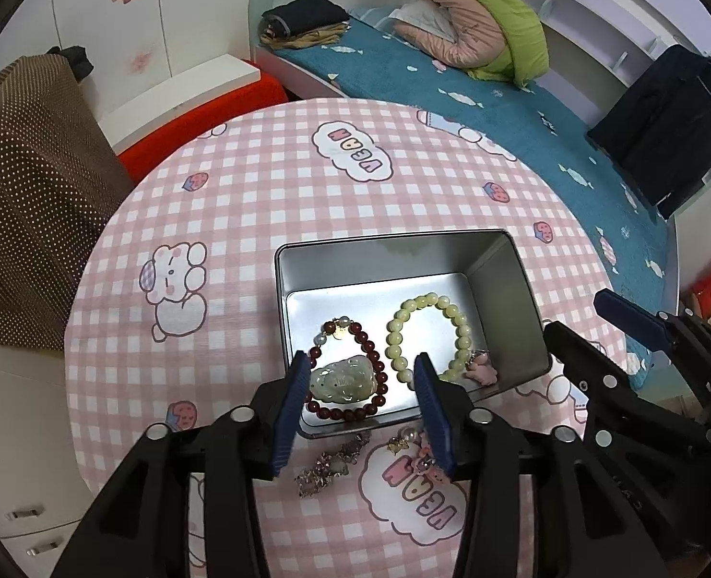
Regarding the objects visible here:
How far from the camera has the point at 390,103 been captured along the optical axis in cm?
30.8

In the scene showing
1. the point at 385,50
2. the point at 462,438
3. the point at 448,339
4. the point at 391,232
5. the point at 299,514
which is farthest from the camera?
the point at 385,50

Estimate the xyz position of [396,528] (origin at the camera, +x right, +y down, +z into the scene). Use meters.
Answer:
(0.027, 0.165, 0.151)

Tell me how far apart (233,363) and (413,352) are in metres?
0.124

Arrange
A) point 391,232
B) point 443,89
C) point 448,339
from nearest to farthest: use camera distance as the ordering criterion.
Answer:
point 448,339 < point 391,232 < point 443,89

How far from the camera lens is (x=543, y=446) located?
6.2 cm

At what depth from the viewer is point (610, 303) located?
12.4cm

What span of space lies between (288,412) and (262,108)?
1.157 metres

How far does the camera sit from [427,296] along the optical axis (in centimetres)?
21.1

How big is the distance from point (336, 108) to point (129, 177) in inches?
33.74

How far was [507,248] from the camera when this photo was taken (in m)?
0.171

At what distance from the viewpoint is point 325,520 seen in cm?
14.9

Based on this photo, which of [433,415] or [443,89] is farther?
[443,89]

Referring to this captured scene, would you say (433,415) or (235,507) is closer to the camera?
(235,507)

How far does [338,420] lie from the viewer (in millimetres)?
177

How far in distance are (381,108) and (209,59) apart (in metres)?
1.140

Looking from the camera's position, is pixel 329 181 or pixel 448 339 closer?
pixel 448 339

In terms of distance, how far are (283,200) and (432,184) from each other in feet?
0.461

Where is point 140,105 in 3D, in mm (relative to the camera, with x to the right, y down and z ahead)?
(-803, -671, 708)

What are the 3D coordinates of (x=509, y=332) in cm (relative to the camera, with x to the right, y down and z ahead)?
(10.4, 3.0, 17.9)

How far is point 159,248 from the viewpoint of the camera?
20.5 cm

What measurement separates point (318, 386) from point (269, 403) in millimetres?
94

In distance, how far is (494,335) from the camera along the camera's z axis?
19.7 cm
